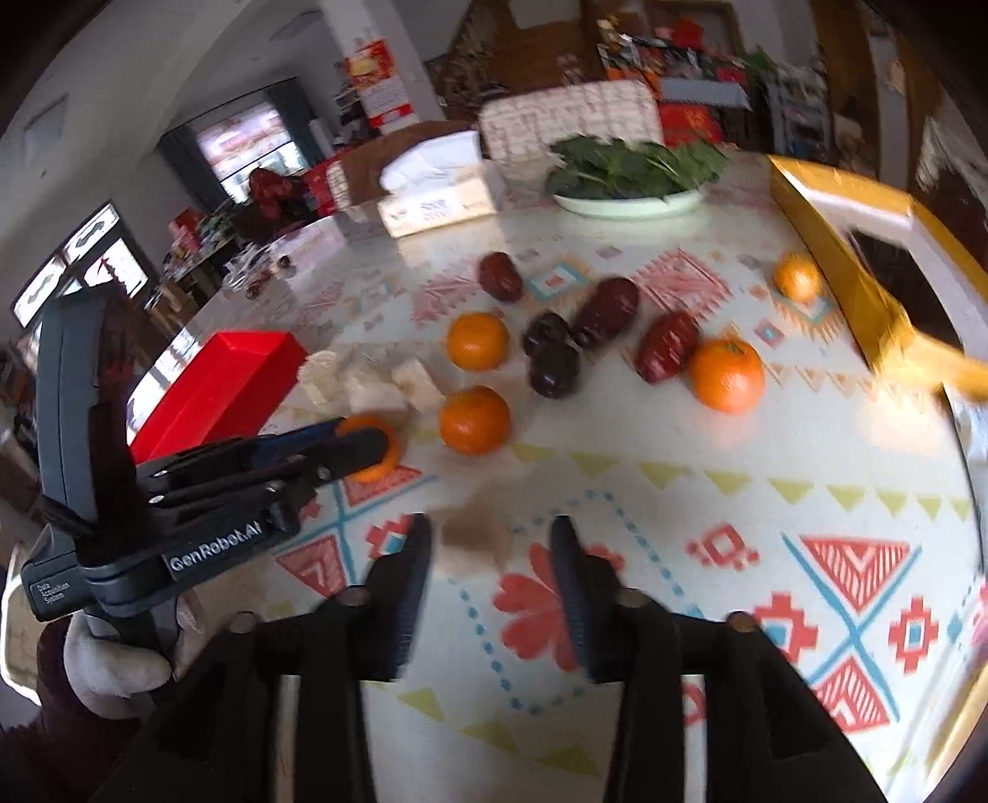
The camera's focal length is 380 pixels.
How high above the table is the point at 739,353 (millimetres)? 32
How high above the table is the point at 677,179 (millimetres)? 38
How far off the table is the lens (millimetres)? 146
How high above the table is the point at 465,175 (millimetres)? 54
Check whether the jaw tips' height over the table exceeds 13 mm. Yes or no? Yes
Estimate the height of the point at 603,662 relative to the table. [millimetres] 64
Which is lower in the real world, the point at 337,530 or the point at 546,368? point at 337,530
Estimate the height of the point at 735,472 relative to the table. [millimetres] 0
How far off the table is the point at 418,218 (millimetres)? 20
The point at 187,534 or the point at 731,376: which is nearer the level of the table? point at 731,376
